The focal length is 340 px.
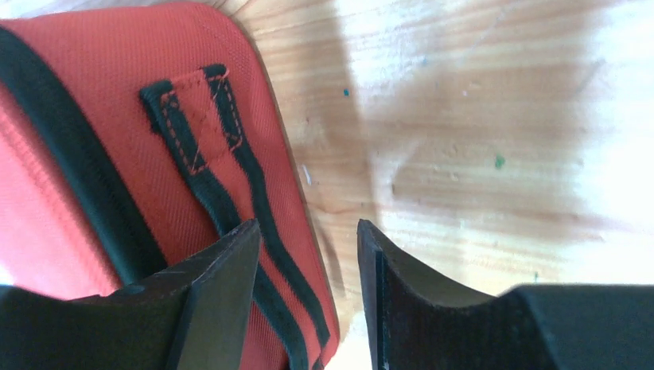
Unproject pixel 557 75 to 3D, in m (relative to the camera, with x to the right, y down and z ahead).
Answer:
(0.072, -0.034, 0.106)

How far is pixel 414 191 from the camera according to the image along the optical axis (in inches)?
6.04

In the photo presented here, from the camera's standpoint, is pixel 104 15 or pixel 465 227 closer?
pixel 104 15

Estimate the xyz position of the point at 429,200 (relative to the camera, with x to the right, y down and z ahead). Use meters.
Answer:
(0.045, 0.007, 0.152)

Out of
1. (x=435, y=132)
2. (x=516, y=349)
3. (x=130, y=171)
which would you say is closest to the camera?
(x=516, y=349)

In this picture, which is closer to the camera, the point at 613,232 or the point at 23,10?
the point at 613,232

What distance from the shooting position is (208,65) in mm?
134

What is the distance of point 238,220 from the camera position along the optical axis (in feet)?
0.454

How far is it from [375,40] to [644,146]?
9.3cm

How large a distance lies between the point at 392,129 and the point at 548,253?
7.9 centimetres

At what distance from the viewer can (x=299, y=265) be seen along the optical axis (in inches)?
7.19

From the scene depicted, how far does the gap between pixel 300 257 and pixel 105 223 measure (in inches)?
4.04

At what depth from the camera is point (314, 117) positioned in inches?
6.34

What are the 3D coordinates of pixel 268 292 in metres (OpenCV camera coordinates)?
(-0.027, 0.050, 0.158)

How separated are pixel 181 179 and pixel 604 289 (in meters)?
0.120

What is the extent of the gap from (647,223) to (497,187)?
0.046 m

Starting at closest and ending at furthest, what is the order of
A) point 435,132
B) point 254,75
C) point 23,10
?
point 435,132 → point 254,75 → point 23,10

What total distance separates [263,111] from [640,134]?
13.8 centimetres

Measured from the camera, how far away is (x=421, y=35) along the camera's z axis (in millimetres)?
120

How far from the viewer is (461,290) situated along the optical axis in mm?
74

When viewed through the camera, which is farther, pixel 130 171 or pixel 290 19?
pixel 290 19

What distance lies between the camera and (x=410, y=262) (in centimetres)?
9.5

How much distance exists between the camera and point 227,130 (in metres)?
0.140
